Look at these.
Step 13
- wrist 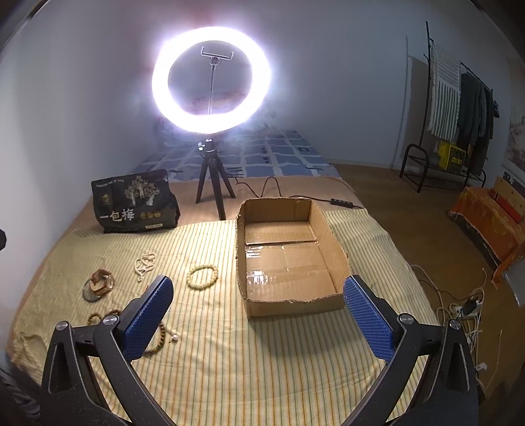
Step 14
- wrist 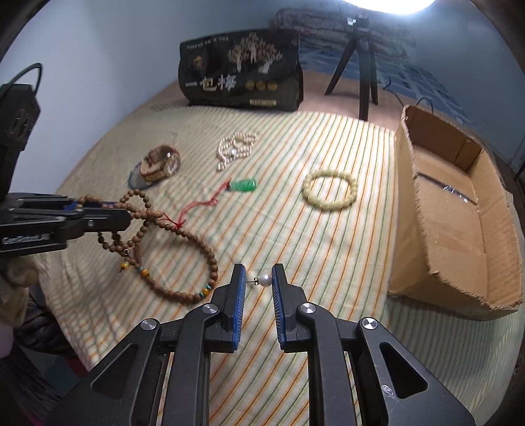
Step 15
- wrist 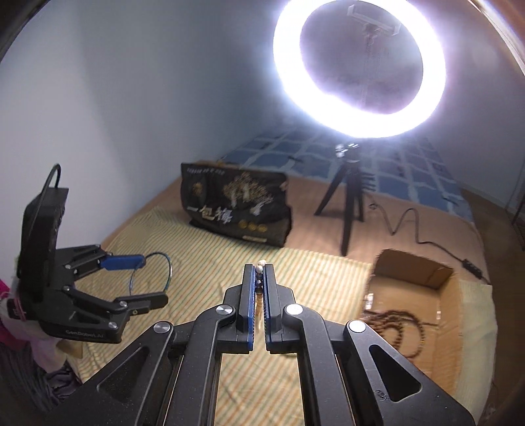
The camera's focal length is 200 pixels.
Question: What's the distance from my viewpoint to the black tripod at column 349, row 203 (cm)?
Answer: The camera sees the black tripod at column 349, row 203 at a depth of 33.2 centimeters.

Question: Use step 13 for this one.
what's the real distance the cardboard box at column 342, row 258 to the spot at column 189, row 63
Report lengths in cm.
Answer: Straight-line distance, the cardboard box at column 342, row 258 to the spot at column 189, row 63: 49.2 centimeters.

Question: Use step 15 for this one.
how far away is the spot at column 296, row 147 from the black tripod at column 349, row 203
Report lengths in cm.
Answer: The black tripod at column 349, row 203 and the spot at column 296, row 147 sit about 54.0 centimeters from each other.

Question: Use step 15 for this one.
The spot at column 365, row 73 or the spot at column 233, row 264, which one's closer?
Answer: Looking at the spot at column 233, row 264 and the spot at column 365, row 73, the camera sits closer to the spot at column 365, row 73.

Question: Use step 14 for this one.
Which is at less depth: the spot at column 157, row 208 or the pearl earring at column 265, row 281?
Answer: Of the two, the spot at column 157, row 208 and the pearl earring at column 265, row 281, the one nearest the camera is the pearl earring at column 265, row 281.

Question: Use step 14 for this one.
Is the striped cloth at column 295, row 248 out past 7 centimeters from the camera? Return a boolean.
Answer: true

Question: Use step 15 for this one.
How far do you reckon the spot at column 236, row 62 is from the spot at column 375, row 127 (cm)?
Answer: The spot at column 375, row 127 lies at a distance from the spot at column 236, row 62 of about 76.0 centimeters.

